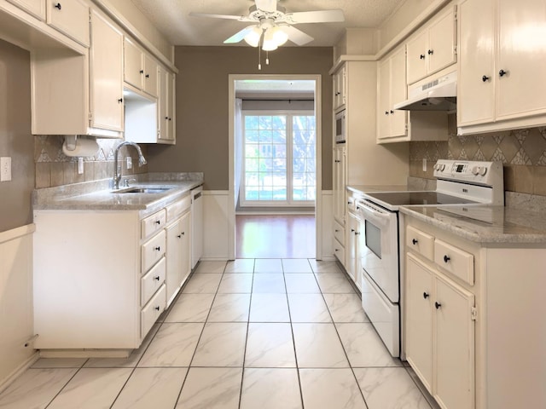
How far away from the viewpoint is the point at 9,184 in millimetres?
2057

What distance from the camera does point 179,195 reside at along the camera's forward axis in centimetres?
337

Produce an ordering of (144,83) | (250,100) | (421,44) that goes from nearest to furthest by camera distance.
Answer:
(421,44) → (144,83) → (250,100)

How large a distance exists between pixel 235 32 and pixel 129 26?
138cm

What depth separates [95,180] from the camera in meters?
3.04

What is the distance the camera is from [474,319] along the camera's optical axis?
145 centimetres

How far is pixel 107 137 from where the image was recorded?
2631mm

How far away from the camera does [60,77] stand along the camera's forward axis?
225 cm

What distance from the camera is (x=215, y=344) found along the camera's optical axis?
2.52m

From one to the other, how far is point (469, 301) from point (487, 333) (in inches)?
5.0

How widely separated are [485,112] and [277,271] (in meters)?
2.74

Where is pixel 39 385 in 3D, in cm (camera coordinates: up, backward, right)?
(-94, -204, -121)

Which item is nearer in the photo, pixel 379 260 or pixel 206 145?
pixel 379 260

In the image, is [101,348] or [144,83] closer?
[101,348]

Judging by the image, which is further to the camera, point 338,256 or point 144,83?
point 338,256

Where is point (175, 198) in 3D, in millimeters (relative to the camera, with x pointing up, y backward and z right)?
(45, -3189, -789)

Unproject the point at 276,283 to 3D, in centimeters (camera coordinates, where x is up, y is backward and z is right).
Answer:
(-75, -377, 4)

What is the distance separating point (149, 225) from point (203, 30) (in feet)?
7.86

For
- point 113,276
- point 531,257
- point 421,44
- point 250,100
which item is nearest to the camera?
point 531,257

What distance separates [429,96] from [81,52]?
203 centimetres

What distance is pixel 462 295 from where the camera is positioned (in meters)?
1.53

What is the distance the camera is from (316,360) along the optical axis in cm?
232

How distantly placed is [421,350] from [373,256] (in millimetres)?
788
